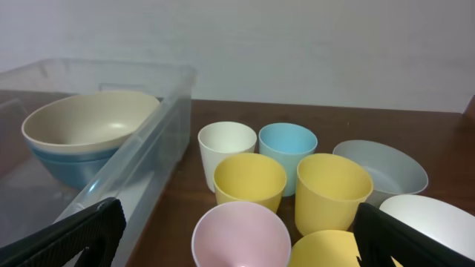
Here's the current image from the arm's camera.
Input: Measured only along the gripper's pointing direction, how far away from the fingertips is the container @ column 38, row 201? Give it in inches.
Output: The container @ column 38, row 201: 6.9in.
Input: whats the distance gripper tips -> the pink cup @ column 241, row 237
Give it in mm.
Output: It's 150mm.
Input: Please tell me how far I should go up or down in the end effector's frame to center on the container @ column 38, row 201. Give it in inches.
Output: The gripper should go 5.6in down.
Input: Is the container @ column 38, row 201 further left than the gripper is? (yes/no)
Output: Yes
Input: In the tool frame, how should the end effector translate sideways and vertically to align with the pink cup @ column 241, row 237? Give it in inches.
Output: It's 0.2in right and 4.6in down in the gripper's frame.
